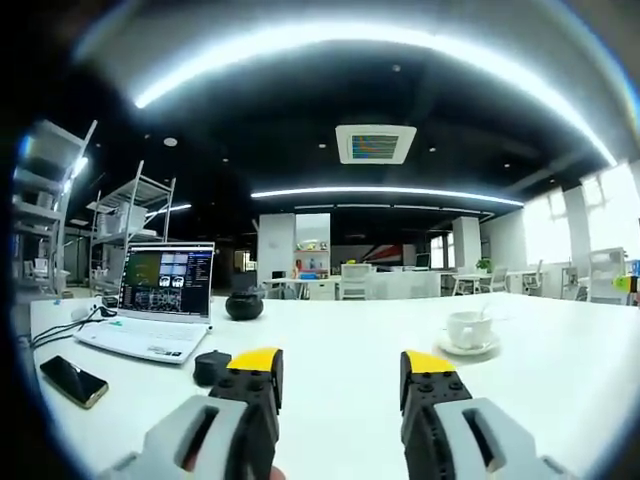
Operator: What distance is there between the point at (286, 427) and the saucer near (468, 350), in m? A rough figure will do.
Robot: 0.3
Operator: Please report the distance between the lens and the saucer near (468, 350). Measure in m. A rough figure will do.
Robot: 0.3
Operator: How far apart are the laptop near (160, 305) and the white table near (330, 340) in real space, point to point, in m? A rough figure will do.
Robot: 0.5
Operator: What's the range from the camera to the point at (499, 238), in m? A rough figure will do.
Robot: 4.9
